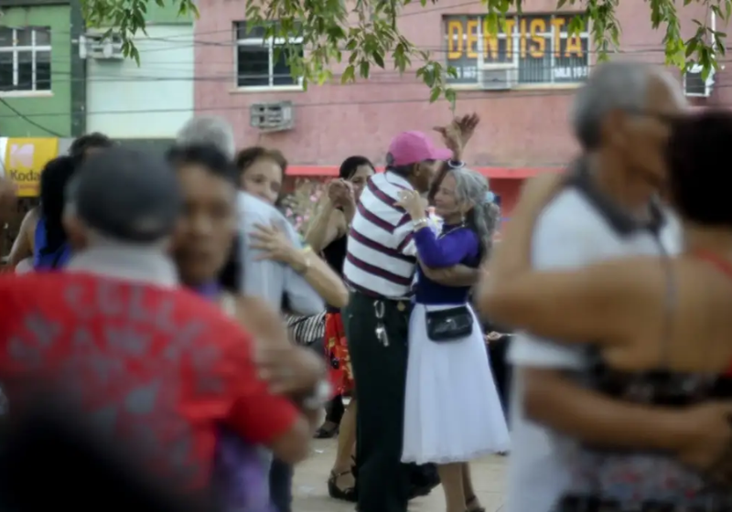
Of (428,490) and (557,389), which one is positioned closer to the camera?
(557,389)

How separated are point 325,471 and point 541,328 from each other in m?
5.43

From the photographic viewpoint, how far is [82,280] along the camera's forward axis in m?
2.25

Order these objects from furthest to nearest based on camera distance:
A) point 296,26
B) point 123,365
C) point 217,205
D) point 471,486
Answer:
1. point 296,26
2. point 471,486
3. point 217,205
4. point 123,365

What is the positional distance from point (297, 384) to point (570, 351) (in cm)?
54

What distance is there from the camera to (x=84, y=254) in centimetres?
233

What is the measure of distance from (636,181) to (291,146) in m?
22.8

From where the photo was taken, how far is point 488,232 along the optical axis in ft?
20.1

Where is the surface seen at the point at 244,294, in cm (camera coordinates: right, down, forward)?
(-28, 9, 293)

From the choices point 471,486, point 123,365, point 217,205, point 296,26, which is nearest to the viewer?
point 123,365

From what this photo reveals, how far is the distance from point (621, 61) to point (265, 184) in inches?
82.0

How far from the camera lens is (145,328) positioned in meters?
2.21

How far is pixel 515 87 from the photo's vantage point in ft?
78.6

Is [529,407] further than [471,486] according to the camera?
No

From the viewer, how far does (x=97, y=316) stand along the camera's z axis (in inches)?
87.0

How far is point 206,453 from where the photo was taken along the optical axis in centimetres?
227

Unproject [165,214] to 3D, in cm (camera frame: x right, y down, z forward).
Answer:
(-36, -8, 230)

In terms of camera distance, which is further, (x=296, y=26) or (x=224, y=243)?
(x=296, y=26)

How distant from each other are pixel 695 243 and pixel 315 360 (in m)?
0.80

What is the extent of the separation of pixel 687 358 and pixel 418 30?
73.4 ft

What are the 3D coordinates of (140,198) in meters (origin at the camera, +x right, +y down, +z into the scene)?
(-0.40, -0.10, 2.28)

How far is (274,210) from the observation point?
421 cm

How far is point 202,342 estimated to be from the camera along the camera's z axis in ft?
7.29
